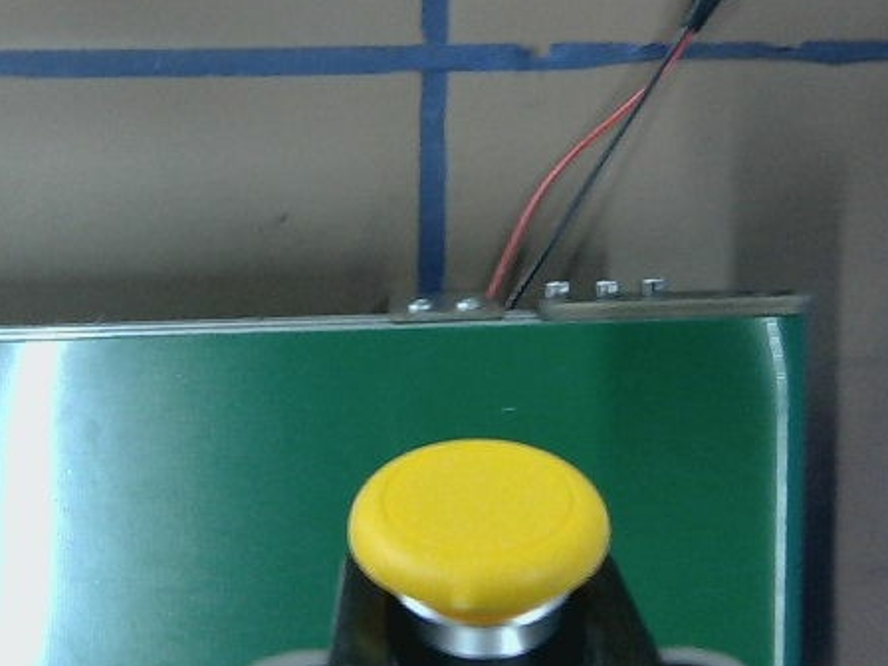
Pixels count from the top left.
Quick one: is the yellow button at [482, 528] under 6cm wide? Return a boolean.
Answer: True
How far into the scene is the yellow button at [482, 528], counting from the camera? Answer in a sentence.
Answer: The estimated depth of the yellow button at [482, 528] from the camera is 13.8cm.
